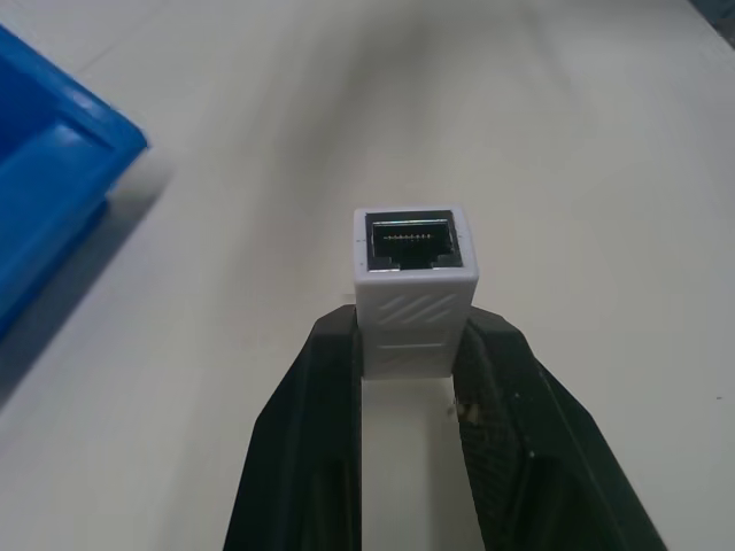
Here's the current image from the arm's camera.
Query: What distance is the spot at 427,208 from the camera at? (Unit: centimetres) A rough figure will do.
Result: 8 cm
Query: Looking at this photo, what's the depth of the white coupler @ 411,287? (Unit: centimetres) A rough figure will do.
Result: 8 cm
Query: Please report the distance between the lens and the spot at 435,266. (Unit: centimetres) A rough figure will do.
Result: 8 cm
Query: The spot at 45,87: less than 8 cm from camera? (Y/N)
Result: N
